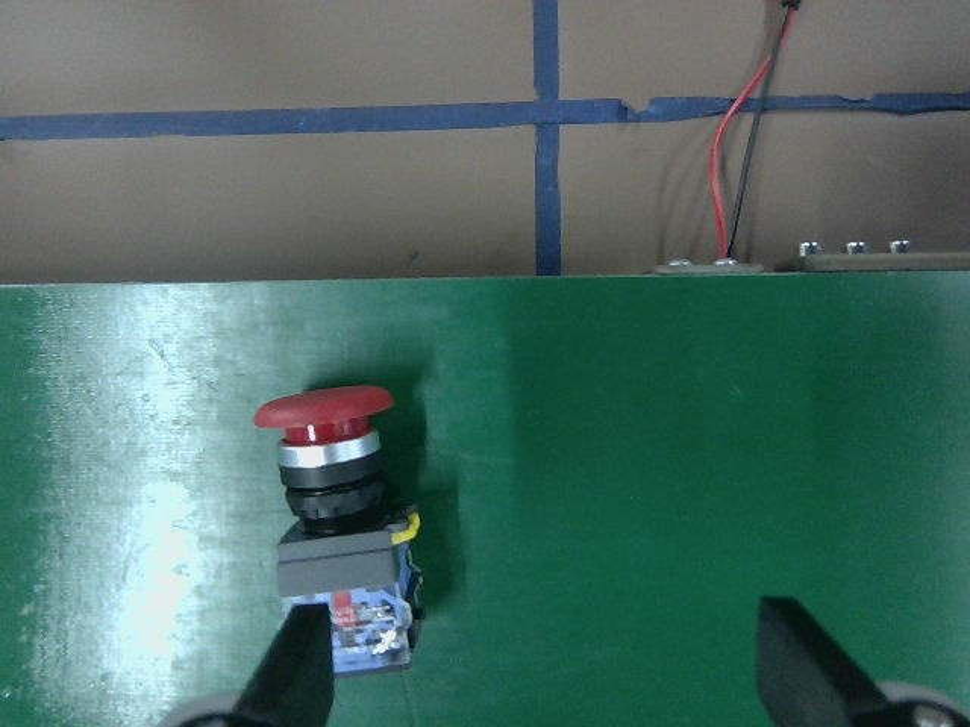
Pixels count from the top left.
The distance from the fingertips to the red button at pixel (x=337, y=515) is 7.2 cm.
